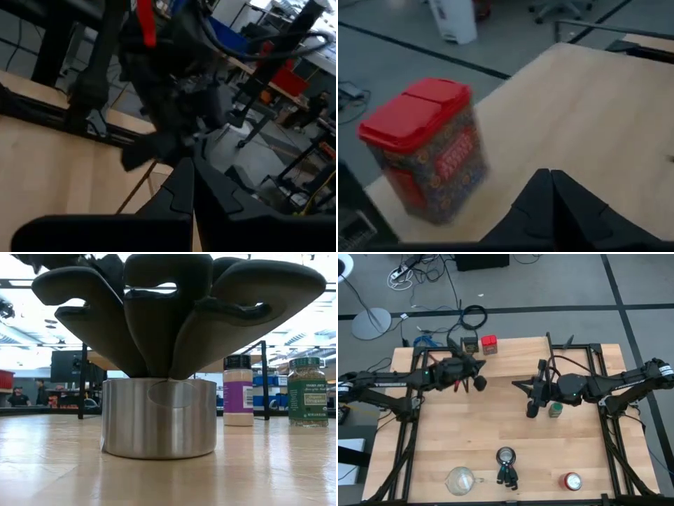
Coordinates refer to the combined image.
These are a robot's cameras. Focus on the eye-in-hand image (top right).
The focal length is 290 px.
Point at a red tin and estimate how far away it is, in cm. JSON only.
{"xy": [424, 156], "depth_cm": 17.0}
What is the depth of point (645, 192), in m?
0.213
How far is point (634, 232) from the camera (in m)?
0.061
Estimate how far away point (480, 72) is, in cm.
228.3
